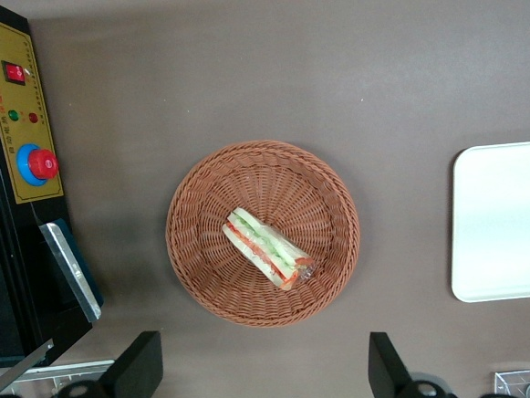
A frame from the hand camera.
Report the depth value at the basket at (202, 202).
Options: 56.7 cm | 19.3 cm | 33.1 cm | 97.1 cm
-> 56.7 cm
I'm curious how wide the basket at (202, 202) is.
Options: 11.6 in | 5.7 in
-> 11.6 in
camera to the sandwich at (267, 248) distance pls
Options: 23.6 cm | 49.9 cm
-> 49.9 cm
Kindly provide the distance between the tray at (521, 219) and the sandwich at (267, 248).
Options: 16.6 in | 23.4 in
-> 16.6 in
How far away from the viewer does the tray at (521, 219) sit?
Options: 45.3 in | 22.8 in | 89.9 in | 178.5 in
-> 22.8 in
